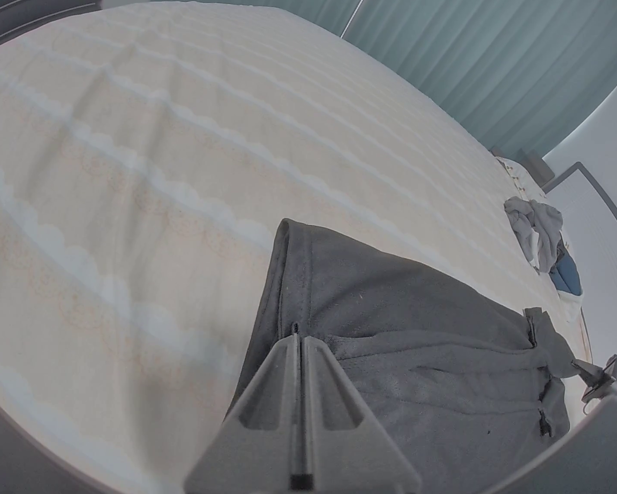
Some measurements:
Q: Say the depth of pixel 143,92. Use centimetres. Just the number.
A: 15.2
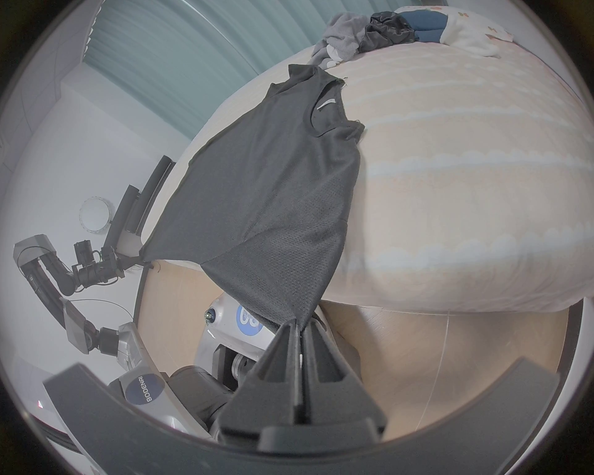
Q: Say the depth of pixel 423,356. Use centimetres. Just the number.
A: 30.2
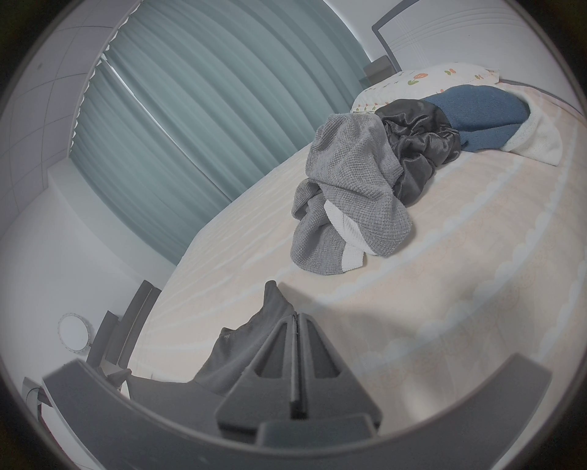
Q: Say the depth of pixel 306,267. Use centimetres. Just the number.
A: 20.8
